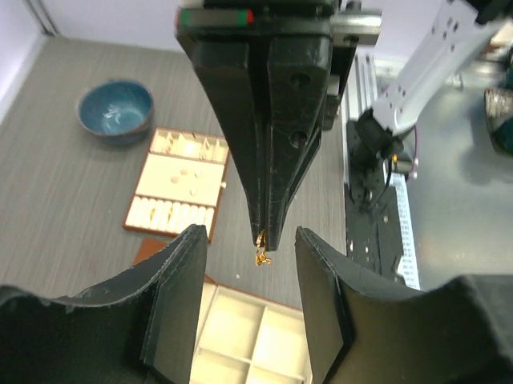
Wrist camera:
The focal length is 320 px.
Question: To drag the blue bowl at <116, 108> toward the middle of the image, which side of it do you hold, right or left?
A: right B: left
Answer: A: right

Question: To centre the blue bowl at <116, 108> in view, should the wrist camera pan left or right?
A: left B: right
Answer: A: left

